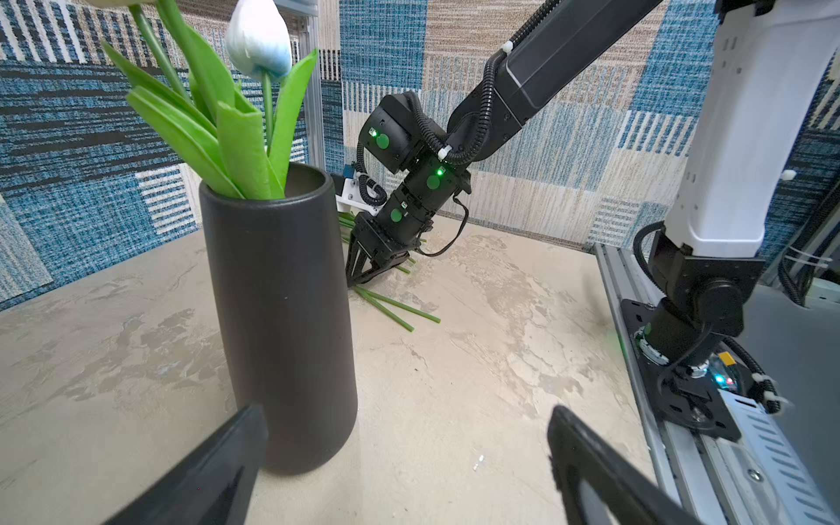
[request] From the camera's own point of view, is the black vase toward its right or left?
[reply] left
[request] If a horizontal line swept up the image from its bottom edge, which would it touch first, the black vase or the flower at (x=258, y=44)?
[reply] the black vase
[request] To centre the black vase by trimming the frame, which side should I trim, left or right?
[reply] right
